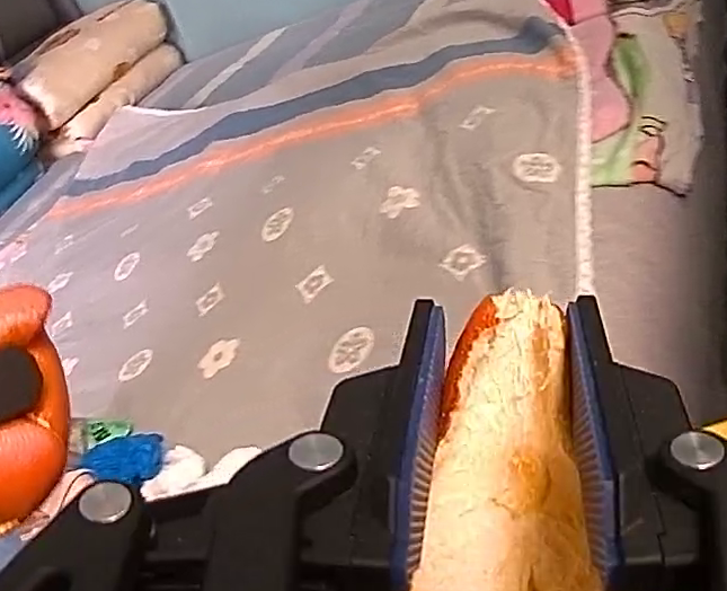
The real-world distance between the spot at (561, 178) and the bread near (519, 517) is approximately 516 mm.
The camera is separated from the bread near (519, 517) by 94 mm.
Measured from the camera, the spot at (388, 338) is 548 mm away.
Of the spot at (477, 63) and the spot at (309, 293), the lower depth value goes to the spot at (309, 293).
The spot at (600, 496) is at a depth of 79 mm.
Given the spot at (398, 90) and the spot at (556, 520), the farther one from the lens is the spot at (398, 90).
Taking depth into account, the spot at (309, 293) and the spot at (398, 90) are 372 mm apart.
